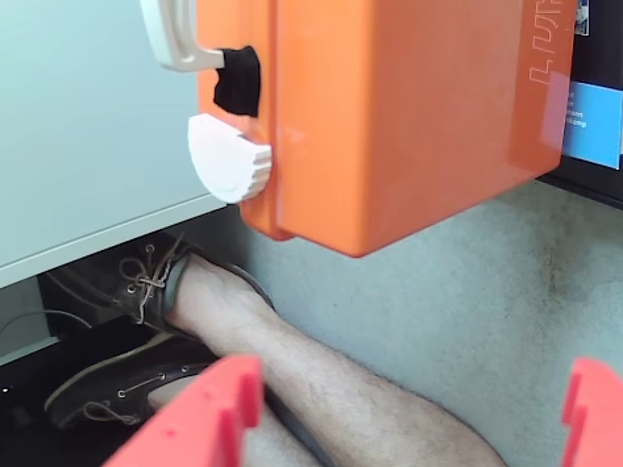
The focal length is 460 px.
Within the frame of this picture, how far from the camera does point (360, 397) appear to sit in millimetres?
332

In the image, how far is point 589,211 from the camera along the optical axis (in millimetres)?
243

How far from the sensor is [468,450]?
31.1 cm

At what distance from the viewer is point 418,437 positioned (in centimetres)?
31.2

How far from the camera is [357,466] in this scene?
0.31m

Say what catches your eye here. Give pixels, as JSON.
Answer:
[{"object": "box", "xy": [406, 70]}]

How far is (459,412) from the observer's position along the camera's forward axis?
0.34m

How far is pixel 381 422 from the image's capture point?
0.32 m

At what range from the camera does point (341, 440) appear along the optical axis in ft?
1.05
